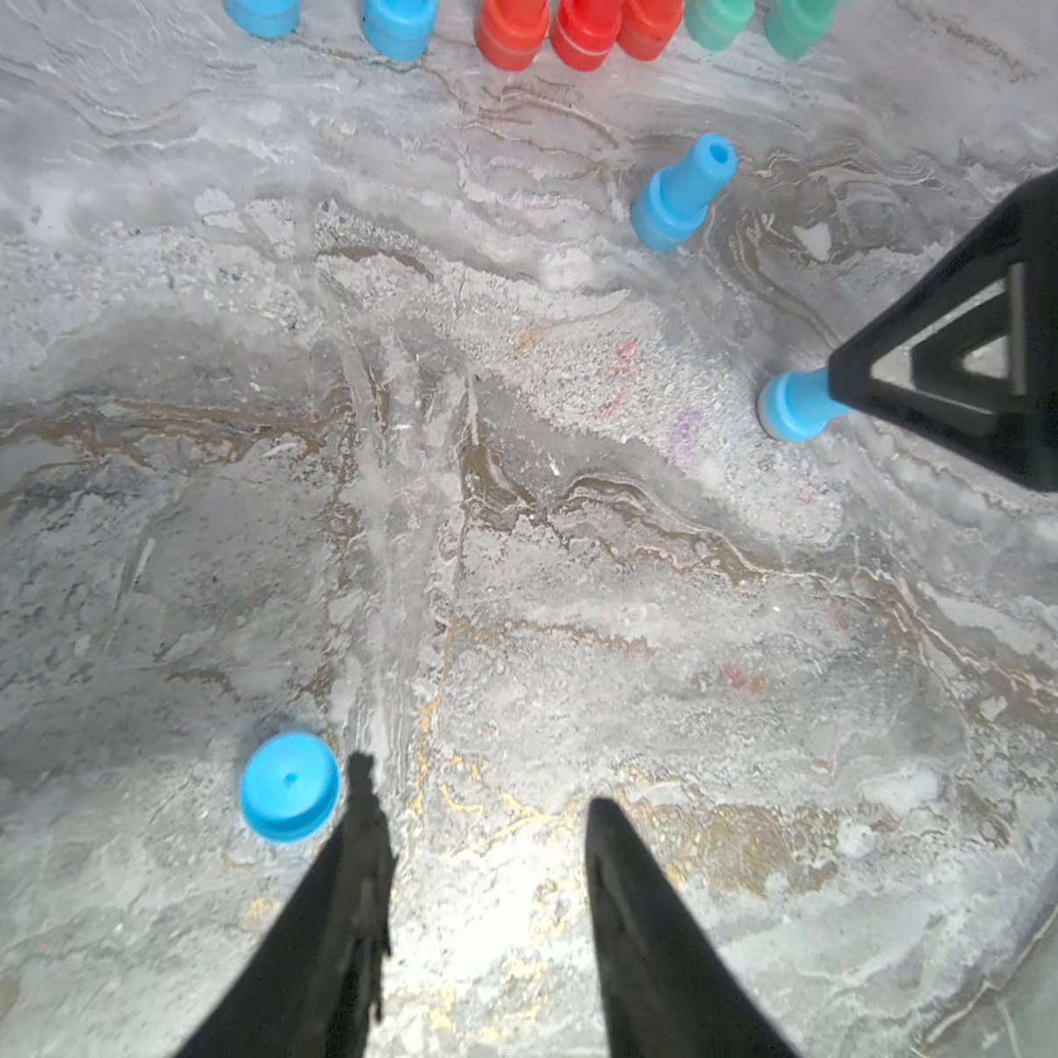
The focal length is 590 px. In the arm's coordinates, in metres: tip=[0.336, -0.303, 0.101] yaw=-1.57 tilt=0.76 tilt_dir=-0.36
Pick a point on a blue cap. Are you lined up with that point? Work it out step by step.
Blue cap: at (290, 784)
Spot straight below the gripper: (393, 748)
Gap right in the picture: about -0.028 m
Gap up in the picture: about -0.007 m
Picture right, in the arm's axes = (cos(yaw), sin(yaw)) = (cos(-1.57), sin(-1.57)) = (0.001, -1.000)
Picture up, in the arm's axes = (-sin(yaw), cos(yaw)) = (1.000, 0.001)
Move = gap right * picture right + gap up * picture up = -0.028 * (0.001, -1.000) + (-0.007) * (1.000, 0.001) = (-0.007, 0.028) m
New position = tip + move = (0.336, -0.303) + (-0.007, 0.028) = (0.329, -0.275) m
Length of the move = sqrt((-0.007)^2 + 0.028^2) = 0.029 m
Lined up (within 0.02 m)? 0.029 >= 0.02, so no
